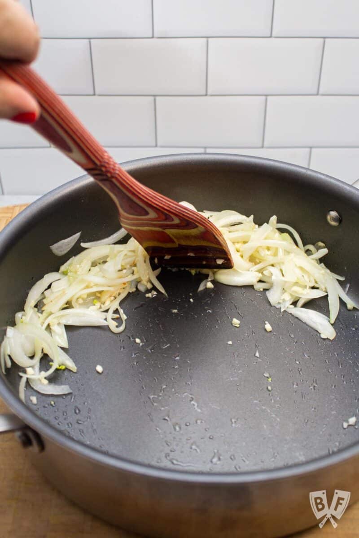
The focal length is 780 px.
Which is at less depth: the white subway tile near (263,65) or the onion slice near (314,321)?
onion slice

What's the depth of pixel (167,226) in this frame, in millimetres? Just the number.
794

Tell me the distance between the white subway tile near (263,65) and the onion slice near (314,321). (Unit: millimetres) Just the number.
343

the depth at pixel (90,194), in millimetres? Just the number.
841

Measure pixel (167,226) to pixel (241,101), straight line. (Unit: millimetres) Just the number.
273

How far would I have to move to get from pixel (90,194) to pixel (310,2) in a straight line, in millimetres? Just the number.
350

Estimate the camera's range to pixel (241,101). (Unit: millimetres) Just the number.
988

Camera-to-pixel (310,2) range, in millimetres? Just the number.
919

